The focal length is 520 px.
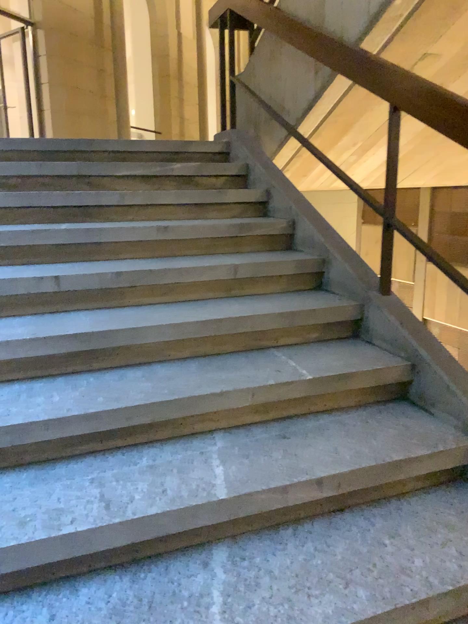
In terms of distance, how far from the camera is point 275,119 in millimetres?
2871

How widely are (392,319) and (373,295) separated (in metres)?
0.16

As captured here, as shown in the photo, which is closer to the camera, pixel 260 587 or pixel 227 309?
pixel 260 587

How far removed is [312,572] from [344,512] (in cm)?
27

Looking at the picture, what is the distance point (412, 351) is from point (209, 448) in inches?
32.6

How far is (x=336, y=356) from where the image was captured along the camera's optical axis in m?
1.95

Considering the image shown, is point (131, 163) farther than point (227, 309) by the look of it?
Yes

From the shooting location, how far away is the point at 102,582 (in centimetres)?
124

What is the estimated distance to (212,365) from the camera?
185cm

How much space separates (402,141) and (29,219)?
2.47 metres

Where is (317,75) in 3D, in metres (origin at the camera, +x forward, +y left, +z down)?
(2.69, -0.44, -1.19)

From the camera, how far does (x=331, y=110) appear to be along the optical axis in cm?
284

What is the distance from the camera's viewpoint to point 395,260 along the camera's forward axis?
80.1 inches

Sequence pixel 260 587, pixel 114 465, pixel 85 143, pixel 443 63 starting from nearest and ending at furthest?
pixel 260 587 → pixel 114 465 → pixel 443 63 → pixel 85 143

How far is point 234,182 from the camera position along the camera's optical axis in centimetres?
301

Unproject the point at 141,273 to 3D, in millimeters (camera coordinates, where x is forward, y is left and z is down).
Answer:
(2158, 381, -134)

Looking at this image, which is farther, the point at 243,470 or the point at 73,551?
the point at 243,470

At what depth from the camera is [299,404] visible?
1.74 meters

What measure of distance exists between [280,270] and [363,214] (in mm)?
453

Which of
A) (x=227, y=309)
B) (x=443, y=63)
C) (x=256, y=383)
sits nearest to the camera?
(x=256, y=383)

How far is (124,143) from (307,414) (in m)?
2.04

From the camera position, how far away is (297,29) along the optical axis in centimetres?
245

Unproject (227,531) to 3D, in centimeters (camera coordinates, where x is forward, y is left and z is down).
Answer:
(139, 2, 61)
